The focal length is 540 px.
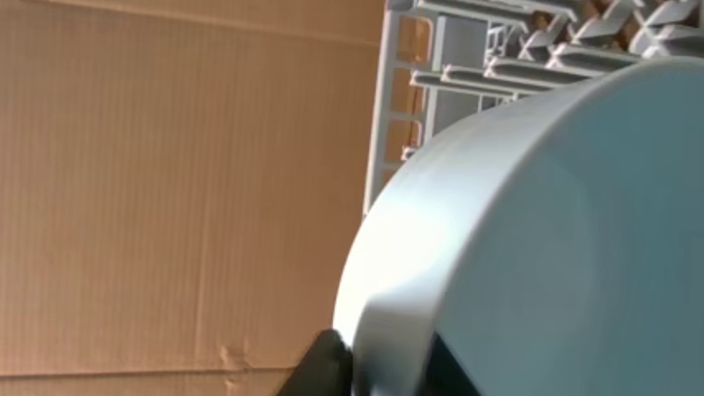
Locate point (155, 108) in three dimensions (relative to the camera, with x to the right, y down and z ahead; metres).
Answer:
(-0.202, -0.093, 0.554)

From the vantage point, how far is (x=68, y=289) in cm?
56.6

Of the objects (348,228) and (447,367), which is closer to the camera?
(447,367)

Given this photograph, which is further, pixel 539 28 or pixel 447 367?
pixel 539 28

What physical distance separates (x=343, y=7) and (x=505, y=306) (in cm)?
50.9

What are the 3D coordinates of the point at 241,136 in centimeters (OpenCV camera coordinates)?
(-11.9, -6.7, 58.0)

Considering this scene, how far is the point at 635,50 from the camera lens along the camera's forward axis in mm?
256

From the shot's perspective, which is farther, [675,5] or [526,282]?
[675,5]

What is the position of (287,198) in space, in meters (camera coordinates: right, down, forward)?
(-0.071, 0.000, 0.604)

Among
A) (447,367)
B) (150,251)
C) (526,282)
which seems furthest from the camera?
(150,251)

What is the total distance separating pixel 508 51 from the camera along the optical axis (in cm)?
39.1

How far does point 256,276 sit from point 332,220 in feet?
0.346

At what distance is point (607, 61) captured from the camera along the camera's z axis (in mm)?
213

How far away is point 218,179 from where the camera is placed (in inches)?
22.92

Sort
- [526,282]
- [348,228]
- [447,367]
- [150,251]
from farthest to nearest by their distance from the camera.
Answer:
[348,228]
[150,251]
[526,282]
[447,367]

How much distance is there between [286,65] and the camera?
577 millimetres

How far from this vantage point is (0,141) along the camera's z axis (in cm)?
52.6

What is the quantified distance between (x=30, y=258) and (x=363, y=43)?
412 millimetres

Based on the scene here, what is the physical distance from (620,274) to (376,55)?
0.497m

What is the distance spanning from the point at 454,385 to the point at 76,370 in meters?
0.616

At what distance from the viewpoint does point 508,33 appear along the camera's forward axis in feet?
1.264

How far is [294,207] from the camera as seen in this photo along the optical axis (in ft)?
1.994
